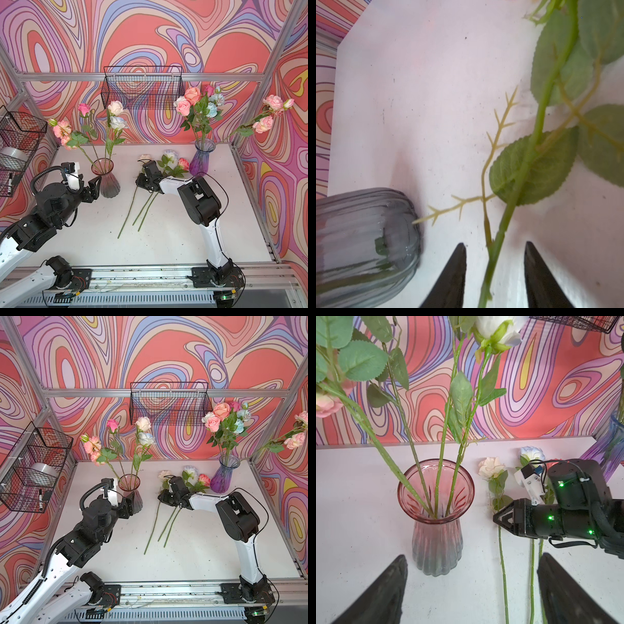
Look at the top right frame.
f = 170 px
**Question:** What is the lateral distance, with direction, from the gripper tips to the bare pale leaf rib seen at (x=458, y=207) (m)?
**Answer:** left by 0.026 m

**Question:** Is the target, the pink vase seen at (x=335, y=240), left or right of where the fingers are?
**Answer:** left

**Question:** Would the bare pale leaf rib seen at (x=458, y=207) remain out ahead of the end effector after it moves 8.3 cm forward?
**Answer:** no

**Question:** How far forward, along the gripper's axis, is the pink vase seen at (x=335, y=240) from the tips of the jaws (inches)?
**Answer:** 1.0 in

